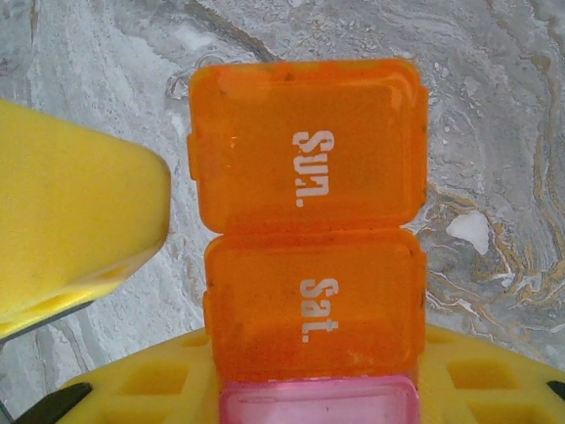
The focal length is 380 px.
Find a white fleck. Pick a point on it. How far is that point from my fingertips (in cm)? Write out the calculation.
Where the fingertips would meet: pixel (318, 341), depth ≈ 9.3 cm
White fleck: pixel (470, 227), depth ≈ 19.1 cm
Ahead = object depth - fingertip depth = 19.1 - 9.3 = 9.8 cm
Right of the fingertips ≈ 7.8 cm
Down from the fingertips ≈ -2.0 cm
Straight-line distance = √(ahead² + right² + down²) = √(9.8² + 7.8² + (-2.0)²) = 12.7 cm
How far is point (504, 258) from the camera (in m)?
0.184
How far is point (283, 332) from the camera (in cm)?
6.9
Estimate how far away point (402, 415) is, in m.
0.071
